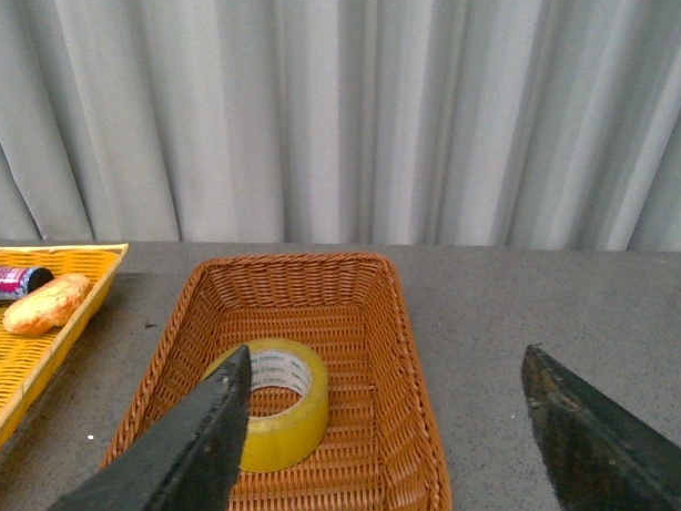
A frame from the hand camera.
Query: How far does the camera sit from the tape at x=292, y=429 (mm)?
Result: 343 mm.
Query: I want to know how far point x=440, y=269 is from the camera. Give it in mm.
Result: 663 mm.
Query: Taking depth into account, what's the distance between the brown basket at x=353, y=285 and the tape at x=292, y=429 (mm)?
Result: 245 mm.
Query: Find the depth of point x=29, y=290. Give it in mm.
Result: 543 mm.
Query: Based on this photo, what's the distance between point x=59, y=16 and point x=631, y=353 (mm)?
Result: 802 mm.
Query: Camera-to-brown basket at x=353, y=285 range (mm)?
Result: 561 mm.
